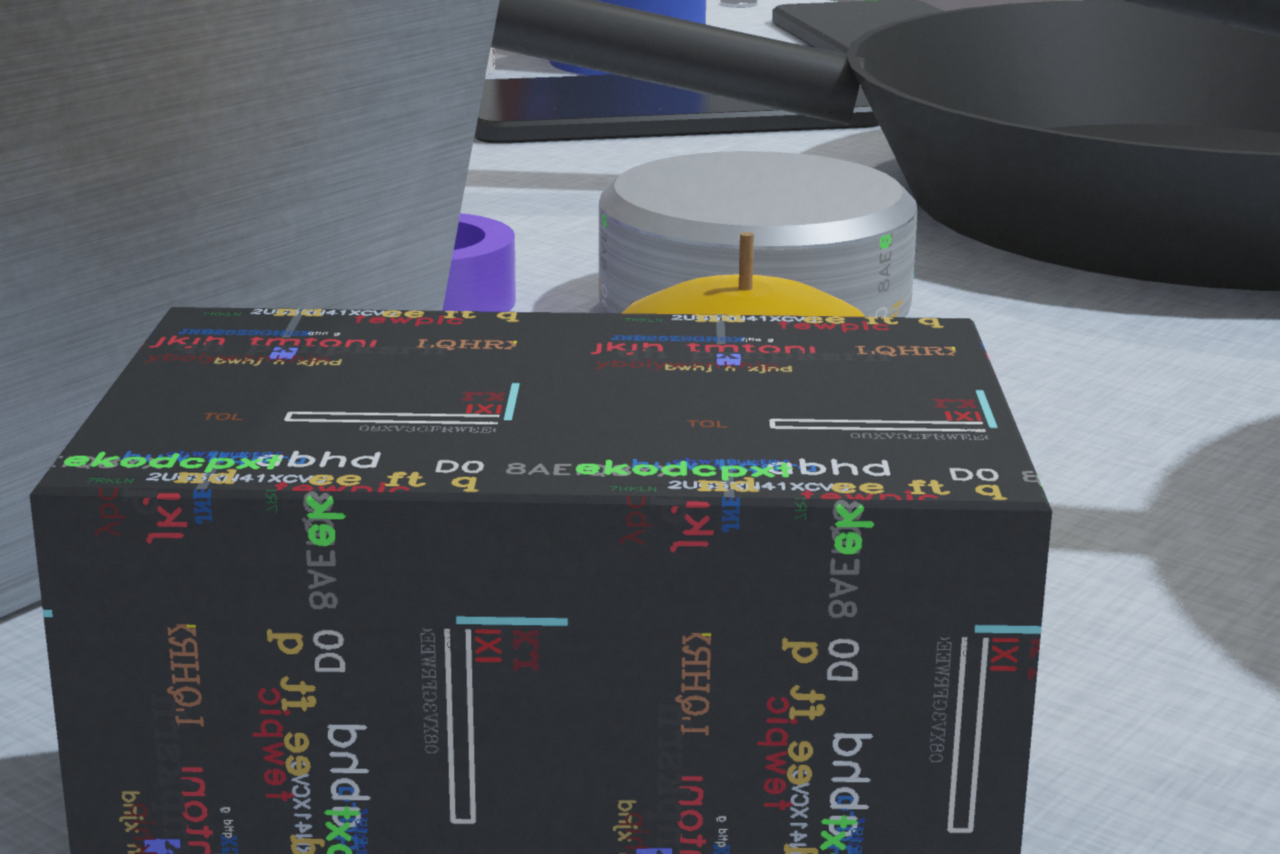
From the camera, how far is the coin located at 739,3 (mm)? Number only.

986

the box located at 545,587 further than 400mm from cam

no

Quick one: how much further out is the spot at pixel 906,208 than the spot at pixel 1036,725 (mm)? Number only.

182

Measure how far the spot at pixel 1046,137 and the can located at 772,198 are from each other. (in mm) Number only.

86

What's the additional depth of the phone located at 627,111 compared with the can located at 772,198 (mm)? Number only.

212

